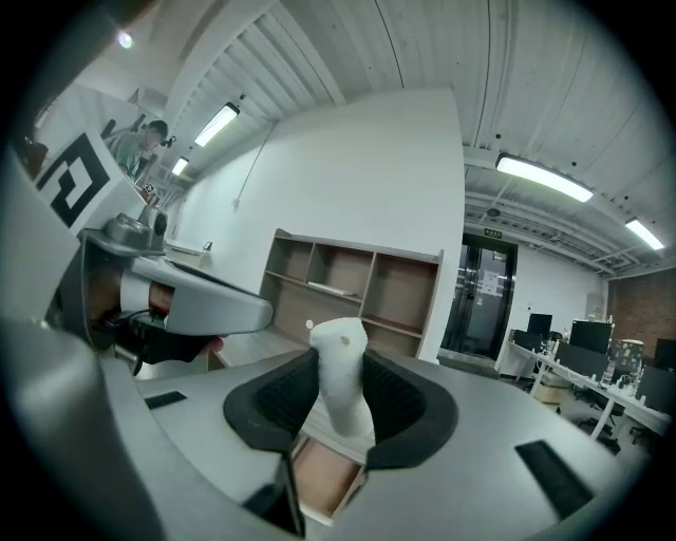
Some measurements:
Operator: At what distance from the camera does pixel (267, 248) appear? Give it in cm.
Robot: about 109.9 cm
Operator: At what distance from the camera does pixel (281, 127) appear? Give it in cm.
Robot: about 143.5 cm
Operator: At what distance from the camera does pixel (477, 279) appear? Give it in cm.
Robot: about 272.4 cm
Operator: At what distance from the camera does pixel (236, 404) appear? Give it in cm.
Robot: about 4.0 cm
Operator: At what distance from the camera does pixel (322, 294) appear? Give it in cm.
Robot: about 85.2 cm
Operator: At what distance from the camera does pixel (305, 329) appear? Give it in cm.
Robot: about 86.6 cm
